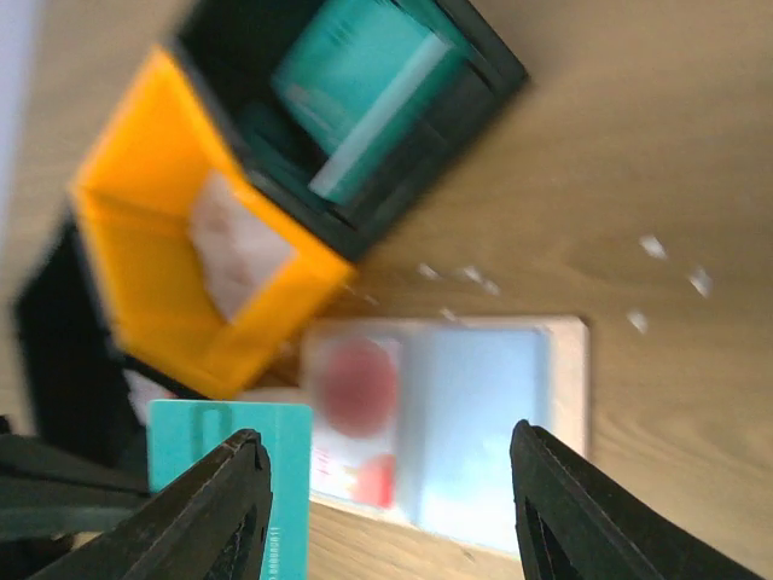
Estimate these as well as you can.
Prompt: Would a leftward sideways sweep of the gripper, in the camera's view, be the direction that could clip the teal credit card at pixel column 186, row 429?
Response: yes

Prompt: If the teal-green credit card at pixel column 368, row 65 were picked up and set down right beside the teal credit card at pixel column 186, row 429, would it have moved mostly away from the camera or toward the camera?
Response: toward the camera

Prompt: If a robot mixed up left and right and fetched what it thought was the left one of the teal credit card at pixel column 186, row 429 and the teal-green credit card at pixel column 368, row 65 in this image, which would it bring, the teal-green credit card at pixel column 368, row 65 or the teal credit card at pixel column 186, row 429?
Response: the teal-green credit card

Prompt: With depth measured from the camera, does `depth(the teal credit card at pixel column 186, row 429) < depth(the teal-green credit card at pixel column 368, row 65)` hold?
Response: yes

